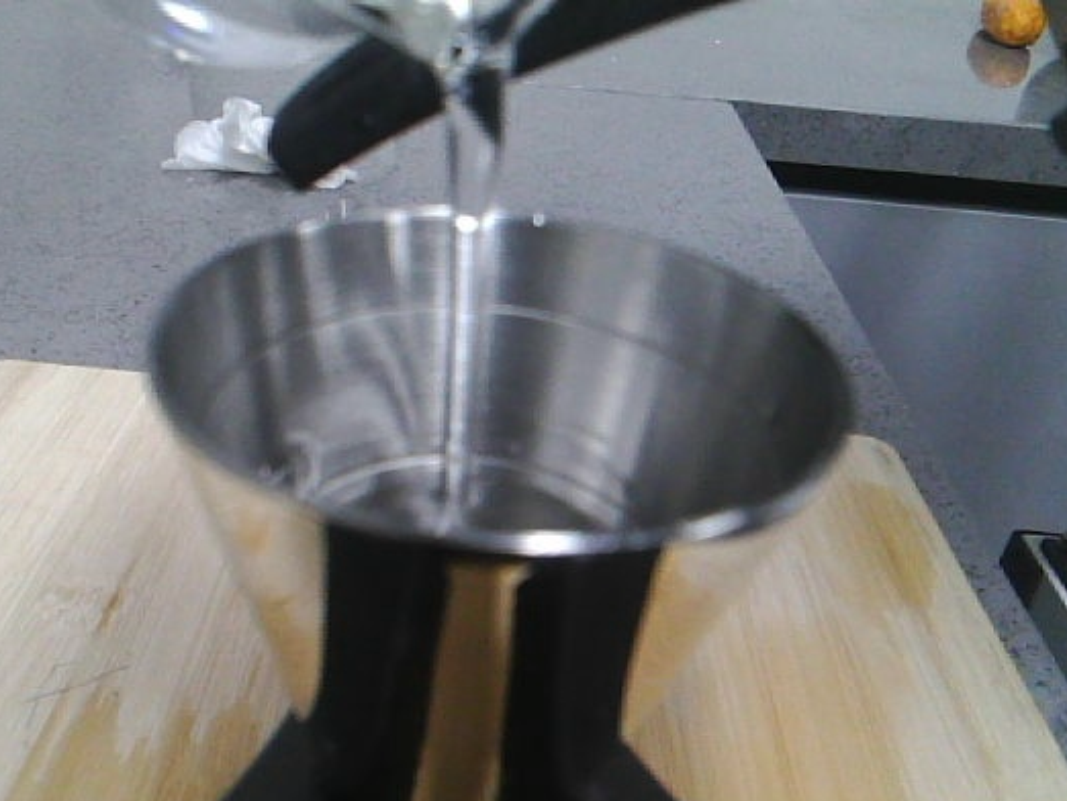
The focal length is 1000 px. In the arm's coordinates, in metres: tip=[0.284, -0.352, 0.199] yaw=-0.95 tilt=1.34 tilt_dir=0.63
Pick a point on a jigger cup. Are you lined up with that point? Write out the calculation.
Jigger cup: pixel (452, 499)
Spot straight below the gripper: (443, 735)
Gap right in the picture ≈ 0.000 m
Gap up in the picture ≈ -0.001 m
Picture right, in the arm's axes = (cos(yaw), sin(yaw)) = (cos(-0.95), sin(-0.95)) = (0.582, -0.813)
Picture up, in the arm's axes = (-sin(yaw), cos(yaw)) = (0.813, 0.582)
Move = gap right × picture right + gap up × picture up = 0.000 × (0.582, -0.813) + (-0.001) × (0.813, 0.582) = (-0.001, -0.001) m
Target = tip + move = (0.284, -0.352) + (-0.001, -0.001) = (0.283, -0.353) m
Length of the move = √((-0.001)² + (-0.001)²) = 0.001 m
Lined up (within 0.02 m)? 0.001 < 0.02, so yes
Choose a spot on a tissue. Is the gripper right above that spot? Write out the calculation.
Tissue: pixel (229, 144)
Spot straight below the gripper: (443, 735)
Gap right in the picture ≈ -0.104 m
Gap up in the picture ≈ 0.415 m
Picture right, in the arm's axes = (cos(yaw), sin(yaw)) = (cos(-0.95), sin(-0.95)) = (0.582, -0.813)
Picture up, in the arm's axes = (-sin(yaw), cos(yaw)) = (0.813, 0.582)
Move = gap right × picture right + gap up × picture up = -0.104 × (0.582, -0.813) + 0.415 × (0.813, 0.582) = (0.277, 0.326) m
Target = tip + move = (0.284, -0.352) + (0.277, 0.326) = (0.561, -0.026) m
Length of the move = √(0.277² + 0.326²) = 0.428 m
Lined up (within 0.02 m)? 0.428 ≥ 0.02, so no
